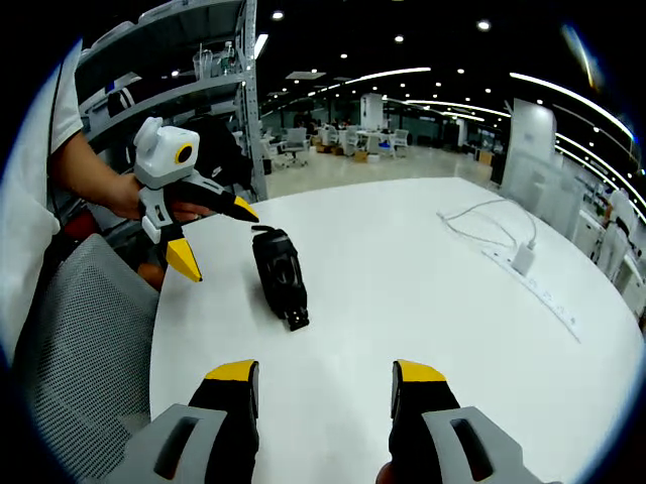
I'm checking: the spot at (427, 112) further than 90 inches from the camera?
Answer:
Yes.
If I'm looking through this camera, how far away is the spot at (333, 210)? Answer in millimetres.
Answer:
~479 millimetres.
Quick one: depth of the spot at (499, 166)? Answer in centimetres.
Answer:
~325.7 centimetres.
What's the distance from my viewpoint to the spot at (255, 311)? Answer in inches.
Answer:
~9.8 inches.
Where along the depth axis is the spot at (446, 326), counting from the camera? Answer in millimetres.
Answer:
~224 millimetres.
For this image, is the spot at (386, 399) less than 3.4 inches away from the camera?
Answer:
No.
